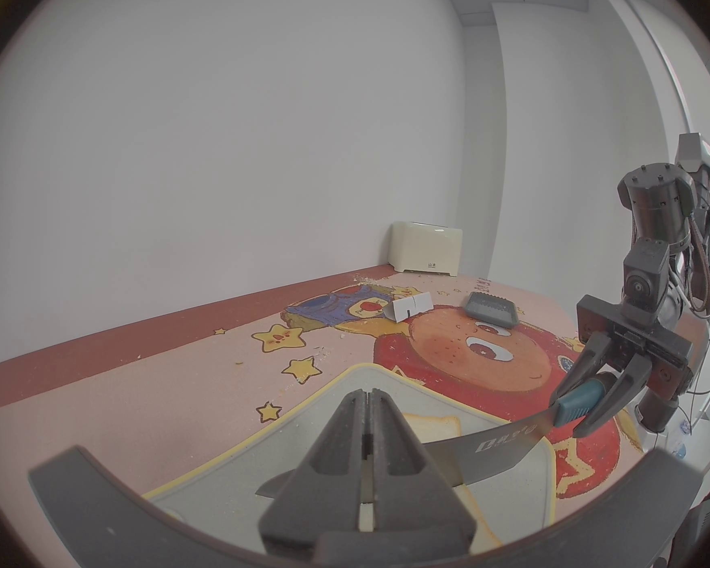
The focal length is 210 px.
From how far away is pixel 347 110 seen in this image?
424 mm

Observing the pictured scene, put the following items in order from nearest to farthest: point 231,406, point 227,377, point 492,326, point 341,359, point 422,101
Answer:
1. point 231,406
2. point 227,377
3. point 341,359
4. point 492,326
5. point 422,101

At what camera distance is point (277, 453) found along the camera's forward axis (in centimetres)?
10.9

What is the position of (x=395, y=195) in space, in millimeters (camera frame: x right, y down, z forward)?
(137, -306, 686)

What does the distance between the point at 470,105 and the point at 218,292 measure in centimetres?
188.6

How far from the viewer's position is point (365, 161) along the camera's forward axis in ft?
1.74

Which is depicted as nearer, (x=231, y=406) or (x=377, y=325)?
(x=231, y=406)

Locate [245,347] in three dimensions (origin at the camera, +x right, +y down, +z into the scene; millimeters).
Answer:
(-124, 72, 217)

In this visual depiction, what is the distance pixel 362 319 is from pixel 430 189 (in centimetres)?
84.9

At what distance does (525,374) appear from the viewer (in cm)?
19.6

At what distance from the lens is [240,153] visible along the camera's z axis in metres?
0.28

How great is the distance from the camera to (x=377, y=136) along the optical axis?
1.772 ft

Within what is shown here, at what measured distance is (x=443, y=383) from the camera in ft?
0.62

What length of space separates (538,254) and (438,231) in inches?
39.01

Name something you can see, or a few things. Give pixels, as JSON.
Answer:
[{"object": "bread", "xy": [428, 426]}, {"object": "knife", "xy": [490, 450]}]

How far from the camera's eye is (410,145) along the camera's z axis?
0.69 metres

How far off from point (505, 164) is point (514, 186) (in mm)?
153

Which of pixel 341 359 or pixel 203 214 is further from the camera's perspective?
pixel 203 214
